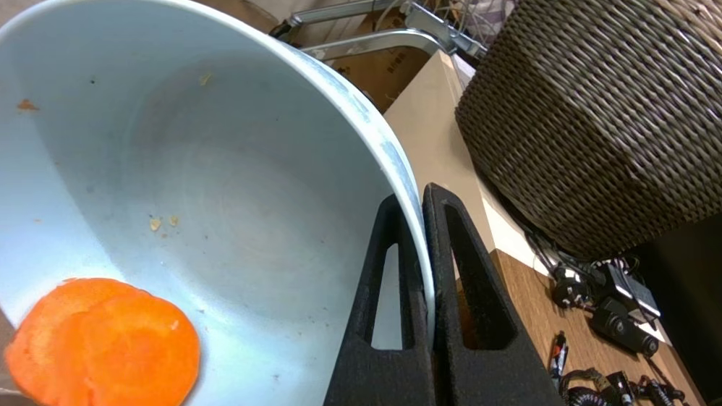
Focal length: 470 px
What depth does the camera see the dish seen at (x=192, y=176) at, in centimeters? Answer in a sentence. Answer: The dish seen at (x=192, y=176) sits 16.6 cm from the camera.
Need to know if the surface at (x=652, y=8) is further from the camera than the surface at (x=228, y=126). Write 1 for yes and 0 for no. Answer: 1
Give the depth of the surface at (x=387, y=6) relative to the camera. (in centimeters) Answer in a sentence. Answer: The estimated depth of the surface at (x=387, y=6) from the camera is 133.3 cm.
Length of the straight line joining the surface at (x=387, y=6) and the dish seen at (x=192, y=176), in centimeters? Answer in a sentence. Answer: The surface at (x=387, y=6) and the dish seen at (x=192, y=176) are 129.4 cm apart.
